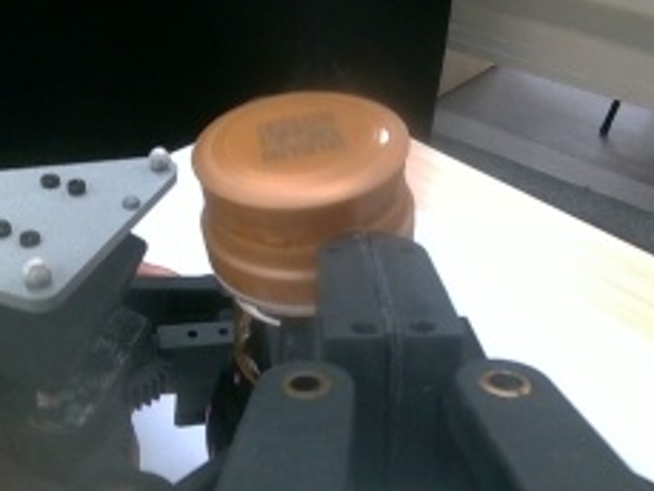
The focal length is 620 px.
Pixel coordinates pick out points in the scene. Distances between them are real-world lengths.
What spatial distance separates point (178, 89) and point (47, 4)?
28.1 centimetres

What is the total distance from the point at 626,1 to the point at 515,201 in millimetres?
1047

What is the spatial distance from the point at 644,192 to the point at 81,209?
168.3 cm

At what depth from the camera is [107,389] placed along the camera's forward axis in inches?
6.08

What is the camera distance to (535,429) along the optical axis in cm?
6.2

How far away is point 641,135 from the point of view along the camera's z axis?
1.768m

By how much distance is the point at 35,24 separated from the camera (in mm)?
956

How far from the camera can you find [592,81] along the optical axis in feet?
4.795

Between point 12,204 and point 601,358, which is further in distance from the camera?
point 601,358

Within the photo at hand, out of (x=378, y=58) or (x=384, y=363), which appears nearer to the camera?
(x=384, y=363)

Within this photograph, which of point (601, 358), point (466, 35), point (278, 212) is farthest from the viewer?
point (466, 35)

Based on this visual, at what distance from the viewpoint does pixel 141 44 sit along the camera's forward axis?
1082 mm

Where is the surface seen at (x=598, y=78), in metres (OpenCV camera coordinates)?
(0.627, -0.387, 1.448)

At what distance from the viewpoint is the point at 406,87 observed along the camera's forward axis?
149.5 cm

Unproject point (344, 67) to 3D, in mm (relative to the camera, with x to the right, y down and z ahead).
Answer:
(37, -389, 1353)

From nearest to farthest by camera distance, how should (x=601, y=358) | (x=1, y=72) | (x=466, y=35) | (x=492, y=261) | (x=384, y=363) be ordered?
(x=384, y=363) < (x=601, y=358) < (x=492, y=261) < (x=1, y=72) < (x=466, y=35)

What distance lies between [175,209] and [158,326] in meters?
0.329

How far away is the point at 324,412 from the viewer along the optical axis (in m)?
0.065

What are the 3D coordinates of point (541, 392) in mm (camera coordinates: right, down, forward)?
(23, 16, 68)

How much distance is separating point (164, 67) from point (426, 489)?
115.1 centimetres

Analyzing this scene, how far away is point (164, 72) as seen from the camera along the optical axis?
44.71 inches

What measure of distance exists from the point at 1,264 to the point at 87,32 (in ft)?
3.364

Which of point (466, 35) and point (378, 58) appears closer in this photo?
point (378, 58)
